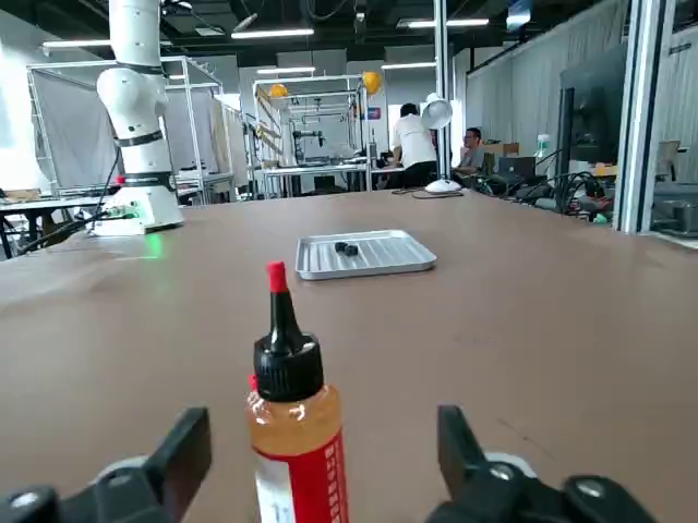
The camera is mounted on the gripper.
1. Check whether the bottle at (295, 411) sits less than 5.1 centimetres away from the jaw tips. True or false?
true
